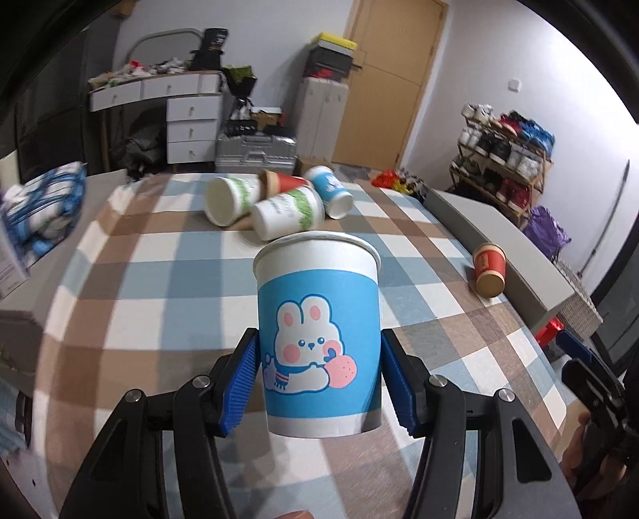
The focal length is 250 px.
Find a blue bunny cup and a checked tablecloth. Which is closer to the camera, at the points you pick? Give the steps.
Blue bunny cup: at (317, 331), depth ≈ 9.1 cm
Checked tablecloth: at (167, 287), depth ≈ 23.4 cm
Comparison: 9.1 < 23.4
Closer to the camera: blue bunny cup
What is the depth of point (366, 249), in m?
0.113
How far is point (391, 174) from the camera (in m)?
1.918
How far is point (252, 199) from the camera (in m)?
0.337
